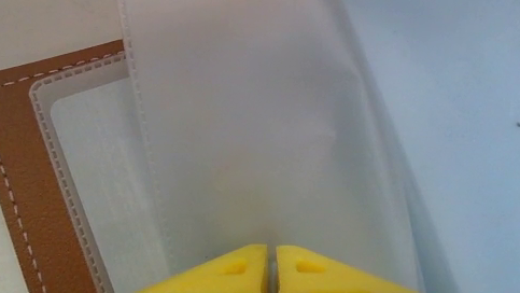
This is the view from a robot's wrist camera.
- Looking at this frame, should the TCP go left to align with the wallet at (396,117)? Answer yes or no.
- No
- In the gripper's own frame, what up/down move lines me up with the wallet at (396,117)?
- Up by 1.1 in
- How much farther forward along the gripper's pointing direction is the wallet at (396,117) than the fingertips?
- Approximately 0.7 in
